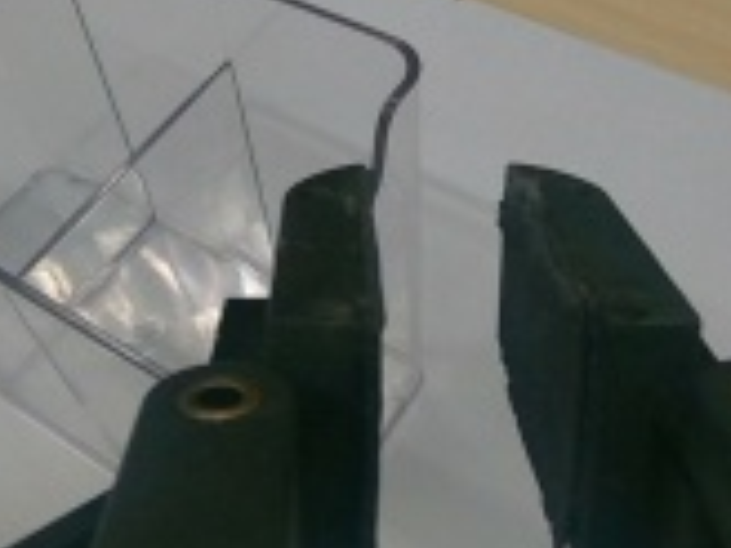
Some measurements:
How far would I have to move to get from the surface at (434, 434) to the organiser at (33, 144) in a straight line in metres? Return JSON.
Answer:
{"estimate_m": 0.111}
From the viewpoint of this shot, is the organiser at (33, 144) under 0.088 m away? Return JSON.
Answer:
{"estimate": false}
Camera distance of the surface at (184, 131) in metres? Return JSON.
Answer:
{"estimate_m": 0.172}
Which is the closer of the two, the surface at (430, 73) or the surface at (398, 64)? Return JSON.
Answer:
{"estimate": "surface at (398, 64)"}
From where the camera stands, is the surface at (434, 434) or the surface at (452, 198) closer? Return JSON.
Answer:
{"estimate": "surface at (434, 434)"}
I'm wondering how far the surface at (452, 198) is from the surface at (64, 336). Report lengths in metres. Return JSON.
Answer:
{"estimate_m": 0.131}
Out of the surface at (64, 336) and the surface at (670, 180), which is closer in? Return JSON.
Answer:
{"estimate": "surface at (64, 336)"}
